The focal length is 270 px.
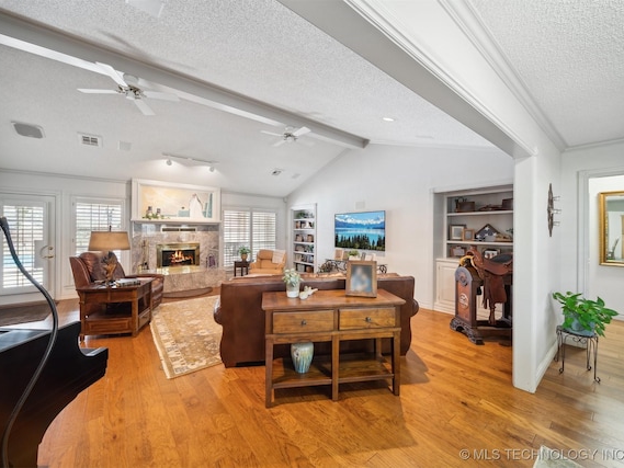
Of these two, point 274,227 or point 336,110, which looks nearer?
point 336,110

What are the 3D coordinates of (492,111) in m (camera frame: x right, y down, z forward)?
(1.08, -0.73, 1.62)

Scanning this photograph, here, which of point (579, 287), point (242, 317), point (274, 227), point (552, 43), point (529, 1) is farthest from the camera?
point (274, 227)

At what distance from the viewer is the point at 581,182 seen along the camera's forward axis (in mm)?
3093

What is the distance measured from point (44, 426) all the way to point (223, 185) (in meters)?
5.95

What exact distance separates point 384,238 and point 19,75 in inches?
217

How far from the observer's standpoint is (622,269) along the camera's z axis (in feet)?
13.1

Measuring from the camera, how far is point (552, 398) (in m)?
2.22

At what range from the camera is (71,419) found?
1.91 meters

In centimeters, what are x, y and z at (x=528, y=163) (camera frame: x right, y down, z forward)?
(181, -59, 228)

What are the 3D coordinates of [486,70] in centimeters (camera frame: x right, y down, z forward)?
(101, -95, 158)

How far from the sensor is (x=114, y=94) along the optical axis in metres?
3.42

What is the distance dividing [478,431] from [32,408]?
2496 mm

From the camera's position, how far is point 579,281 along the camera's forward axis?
3.17 metres

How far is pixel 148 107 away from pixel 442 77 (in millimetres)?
3338

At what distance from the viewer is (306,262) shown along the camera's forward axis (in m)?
7.68

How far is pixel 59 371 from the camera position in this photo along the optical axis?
1239mm

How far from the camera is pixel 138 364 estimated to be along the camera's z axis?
2.68m

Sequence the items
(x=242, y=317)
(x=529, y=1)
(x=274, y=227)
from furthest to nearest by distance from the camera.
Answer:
(x=274, y=227)
(x=242, y=317)
(x=529, y=1)

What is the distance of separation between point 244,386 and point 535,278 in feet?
8.76

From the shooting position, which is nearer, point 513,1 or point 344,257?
point 513,1

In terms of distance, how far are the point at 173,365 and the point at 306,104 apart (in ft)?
10.5

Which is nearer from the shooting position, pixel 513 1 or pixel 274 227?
pixel 513 1
